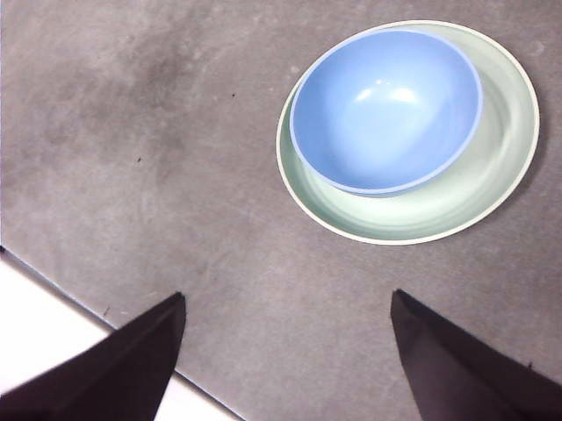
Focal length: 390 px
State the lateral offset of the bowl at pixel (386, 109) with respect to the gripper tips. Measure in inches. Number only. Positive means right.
3.5

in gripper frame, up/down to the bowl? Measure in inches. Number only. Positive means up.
1.1

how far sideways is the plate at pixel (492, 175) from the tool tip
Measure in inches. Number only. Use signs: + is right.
6.0

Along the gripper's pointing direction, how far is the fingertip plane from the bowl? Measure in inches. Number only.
10.2

